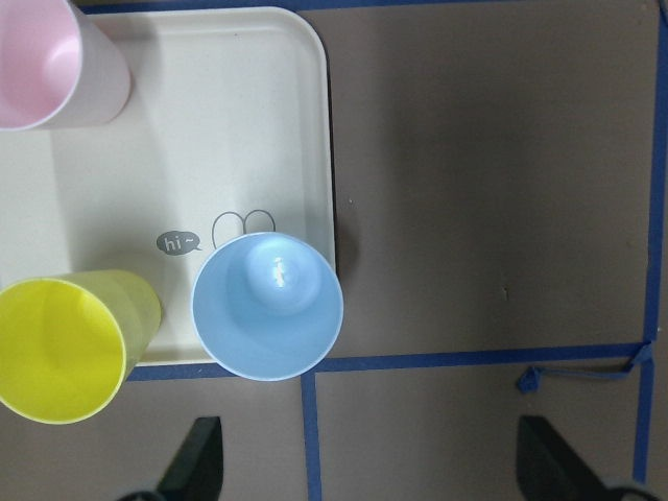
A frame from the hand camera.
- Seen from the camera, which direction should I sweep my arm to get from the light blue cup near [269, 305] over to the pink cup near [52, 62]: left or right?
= left
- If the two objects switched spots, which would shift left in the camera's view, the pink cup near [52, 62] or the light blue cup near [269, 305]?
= the light blue cup
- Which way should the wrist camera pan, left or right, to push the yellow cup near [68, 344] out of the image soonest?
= right
